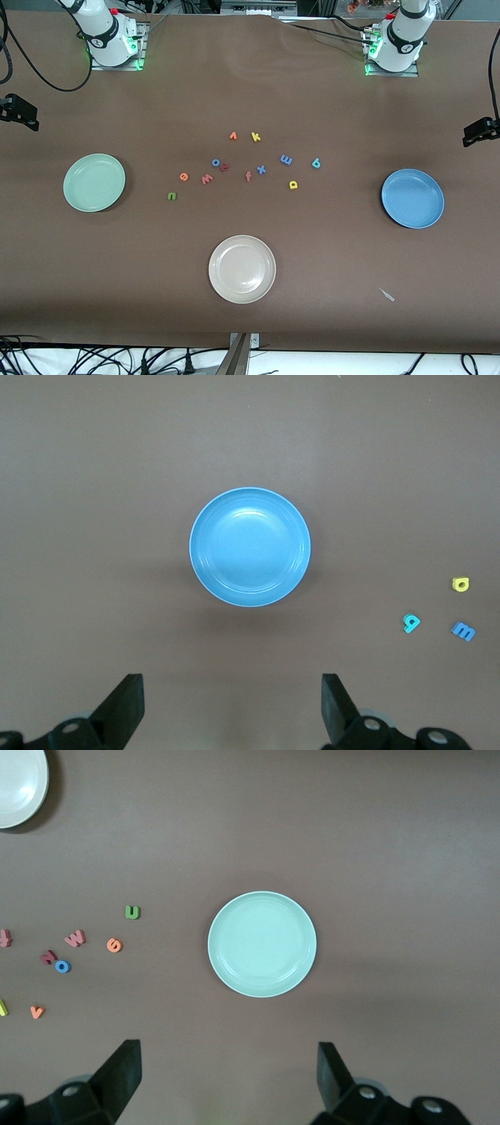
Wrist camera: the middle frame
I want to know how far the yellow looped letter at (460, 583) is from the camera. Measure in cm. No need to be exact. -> 53
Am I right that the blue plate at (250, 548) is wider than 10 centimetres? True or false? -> True.
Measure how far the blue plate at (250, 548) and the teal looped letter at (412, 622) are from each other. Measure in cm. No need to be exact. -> 32
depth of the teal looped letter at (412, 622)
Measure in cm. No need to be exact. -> 54
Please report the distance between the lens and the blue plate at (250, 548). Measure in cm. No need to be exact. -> 51
